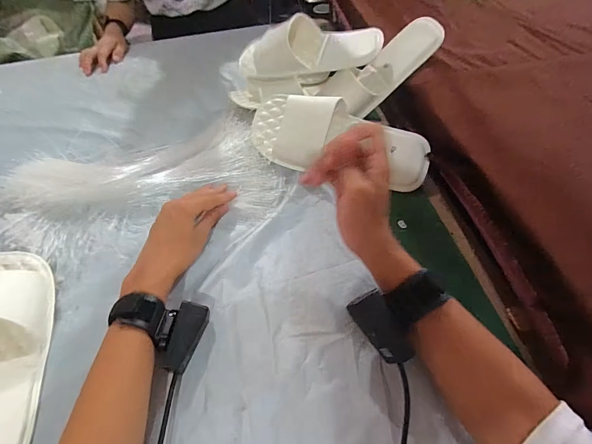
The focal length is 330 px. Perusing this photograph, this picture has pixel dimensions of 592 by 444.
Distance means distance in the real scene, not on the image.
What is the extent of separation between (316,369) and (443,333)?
0.133 metres

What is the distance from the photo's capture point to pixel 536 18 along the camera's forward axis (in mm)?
565

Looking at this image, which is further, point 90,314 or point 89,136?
point 89,136

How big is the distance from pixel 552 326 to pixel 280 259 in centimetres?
29.1

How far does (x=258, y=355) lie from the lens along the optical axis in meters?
0.355

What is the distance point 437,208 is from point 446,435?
27.7 centimetres

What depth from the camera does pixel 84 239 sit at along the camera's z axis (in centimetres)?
45.6

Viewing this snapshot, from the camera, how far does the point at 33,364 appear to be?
35.6 centimetres

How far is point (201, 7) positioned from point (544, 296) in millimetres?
1012

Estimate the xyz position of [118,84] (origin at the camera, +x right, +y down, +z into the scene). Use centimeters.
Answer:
(-38.9, -30.2, 71.9)

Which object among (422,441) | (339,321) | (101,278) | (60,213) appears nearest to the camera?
(422,441)

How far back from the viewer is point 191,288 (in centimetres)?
40.6

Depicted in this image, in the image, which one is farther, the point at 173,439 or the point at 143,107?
the point at 143,107

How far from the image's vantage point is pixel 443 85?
47.6 cm

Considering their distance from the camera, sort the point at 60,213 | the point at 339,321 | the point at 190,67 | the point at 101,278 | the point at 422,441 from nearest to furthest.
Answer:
the point at 422,441, the point at 339,321, the point at 101,278, the point at 60,213, the point at 190,67

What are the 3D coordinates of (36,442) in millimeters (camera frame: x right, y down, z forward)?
(-254, 216, 321)

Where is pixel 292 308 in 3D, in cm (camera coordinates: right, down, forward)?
(-0.5, 10.3, 38.7)

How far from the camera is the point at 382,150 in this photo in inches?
13.30

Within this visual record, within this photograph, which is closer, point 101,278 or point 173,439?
point 173,439

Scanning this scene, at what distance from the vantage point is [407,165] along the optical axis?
483 millimetres

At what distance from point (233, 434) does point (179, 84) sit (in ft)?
2.203

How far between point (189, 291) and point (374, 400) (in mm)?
241

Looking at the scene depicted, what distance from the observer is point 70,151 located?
0.572 metres
